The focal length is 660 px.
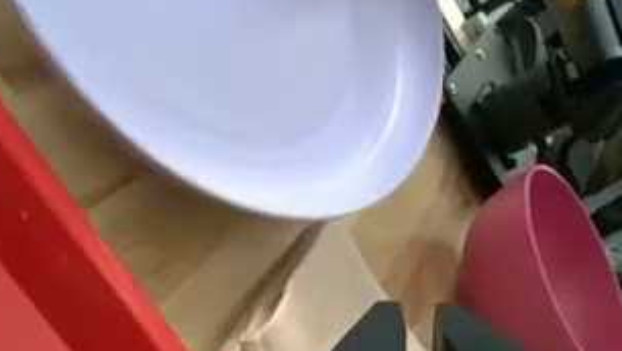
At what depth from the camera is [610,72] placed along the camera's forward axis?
0.465 metres

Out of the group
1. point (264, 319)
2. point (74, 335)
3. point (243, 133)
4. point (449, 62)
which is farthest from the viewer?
point (449, 62)

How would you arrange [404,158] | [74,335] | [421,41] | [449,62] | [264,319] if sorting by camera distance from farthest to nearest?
[449,62] → [421,41] → [404,158] → [264,319] → [74,335]

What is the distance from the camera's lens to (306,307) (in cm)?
29.0

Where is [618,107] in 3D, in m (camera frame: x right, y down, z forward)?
(0.230, -0.051, 0.479)

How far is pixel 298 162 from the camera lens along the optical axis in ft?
1.021

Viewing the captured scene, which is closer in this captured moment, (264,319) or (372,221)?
(264,319)

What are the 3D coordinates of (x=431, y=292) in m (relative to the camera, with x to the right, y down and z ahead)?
(0.078, 0.076, 0.417)

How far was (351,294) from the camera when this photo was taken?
332mm

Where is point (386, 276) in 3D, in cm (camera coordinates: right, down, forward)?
(4.5, 6.0, 38.5)

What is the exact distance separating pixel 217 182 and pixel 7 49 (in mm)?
90

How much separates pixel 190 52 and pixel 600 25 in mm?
322

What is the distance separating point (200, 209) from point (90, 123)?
0.058m

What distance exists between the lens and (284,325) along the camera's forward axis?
0.880 feet

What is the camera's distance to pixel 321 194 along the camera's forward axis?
0.971ft

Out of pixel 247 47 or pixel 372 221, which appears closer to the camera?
pixel 247 47

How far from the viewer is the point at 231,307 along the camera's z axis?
284mm

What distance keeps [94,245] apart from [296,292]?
97mm

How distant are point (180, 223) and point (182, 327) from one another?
4.5 cm

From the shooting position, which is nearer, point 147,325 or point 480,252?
point 147,325

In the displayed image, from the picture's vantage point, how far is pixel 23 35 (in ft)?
0.861

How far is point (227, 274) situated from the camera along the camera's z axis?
0.290 metres

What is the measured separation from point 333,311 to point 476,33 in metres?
0.422
